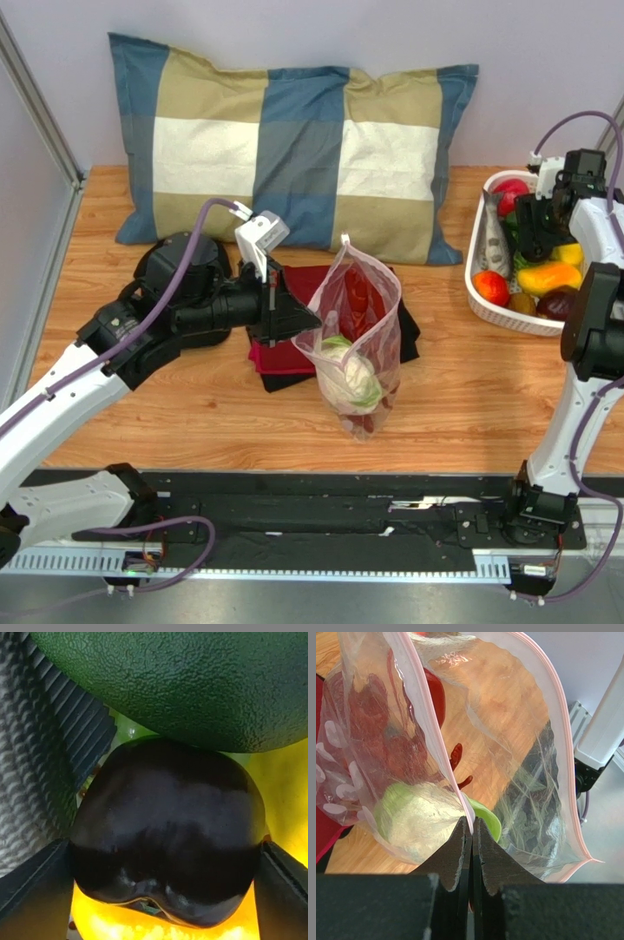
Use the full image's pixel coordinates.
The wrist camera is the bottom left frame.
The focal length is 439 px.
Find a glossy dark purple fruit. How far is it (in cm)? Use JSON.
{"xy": [165, 822], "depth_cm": 12.0}
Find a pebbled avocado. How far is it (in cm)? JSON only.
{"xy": [190, 649], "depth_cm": 10.9}
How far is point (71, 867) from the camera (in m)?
0.138
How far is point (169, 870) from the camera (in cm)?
12.0
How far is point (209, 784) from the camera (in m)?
0.125
